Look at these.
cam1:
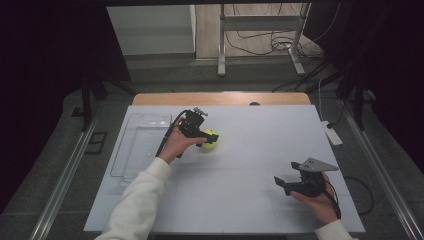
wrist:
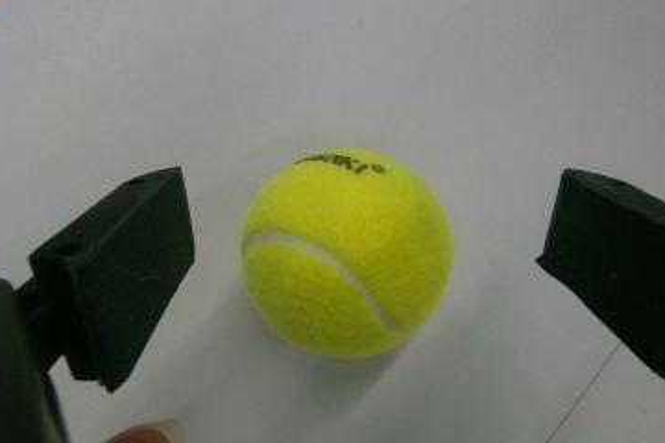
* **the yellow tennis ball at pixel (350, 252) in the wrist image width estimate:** 6.0 centimeters
